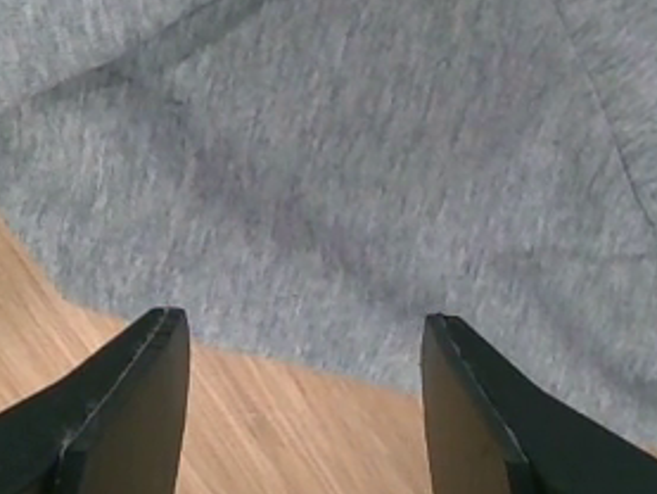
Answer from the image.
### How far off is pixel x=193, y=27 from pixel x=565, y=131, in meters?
0.084 m.

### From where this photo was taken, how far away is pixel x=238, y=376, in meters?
0.225 m.

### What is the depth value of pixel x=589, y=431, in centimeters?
9.6 cm.

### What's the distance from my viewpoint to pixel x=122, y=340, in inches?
5.0 in.

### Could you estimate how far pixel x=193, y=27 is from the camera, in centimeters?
19.2 cm.

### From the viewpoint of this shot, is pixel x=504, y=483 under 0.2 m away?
Yes.

